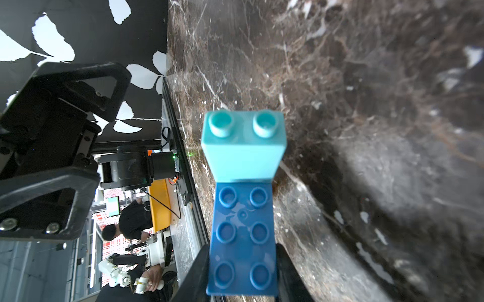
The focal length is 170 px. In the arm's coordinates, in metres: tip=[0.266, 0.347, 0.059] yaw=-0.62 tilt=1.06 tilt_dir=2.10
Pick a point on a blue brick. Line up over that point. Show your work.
Blue brick: at (242, 235)
Where the gripper would land: (297, 229)
Offset right in the image ≈ 0.011 m, ignoring height (the point only appears left of the landing spot because of the viewpoint)
Offset up in the image ≈ 0.015 m, ignoring height (the point only appears below the landing spot because of the viewpoint)
Image right, in the arm's axes = (cos(yaw), sin(yaw)) = (cos(-0.62), sin(-0.62)) = (0.814, -0.581)
Image up, in the arm's axes = (-sin(yaw), cos(yaw)) = (0.581, 0.814)
Move = offset right · image right + offset up · image up = 0.011 · (0.814, -0.581) + 0.015 · (0.581, 0.814) = (0.018, 0.006) m
Goal = tip + move = (0.266, 0.347) + (0.018, 0.006) = (0.284, 0.353) m
Length of the move = √(0.018² + 0.006²) = 0.019 m
Already lined up (within 0.02 m)? 0.019 < 0.02, so yes
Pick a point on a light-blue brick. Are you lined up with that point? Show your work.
Light-blue brick: at (243, 146)
Where the gripper would land: (297, 229)
Offset right in the image ≈ 0.024 m, ignoring height (the point only appears left of the landing spot because of the viewpoint)
Offset up in the image ≈ 0.056 m
Image right, in the arm's axes = (cos(yaw), sin(yaw)) = (cos(-0.62), sin(-0.62)) = (0.814, -0.581)
Image up, in the arm's axes = (-sin(yaw), cos(yaw)) = (0.581, 0.814)
Move = offset right · image right + offset up · image up = 0.024 · (0.814, -0.581) + 0.056 · (0.581, 0.814) = (0.052, 0.032) m
Goal = tip + move = (0.266, 0.347) + (0.052, 0.032) = (0.318, 0.379) m
Length of the move = √(0.052² + 0.032²) = 0.061 m
Lined up (within 0.02 m)? 0.061 ≥ 0.02, so no
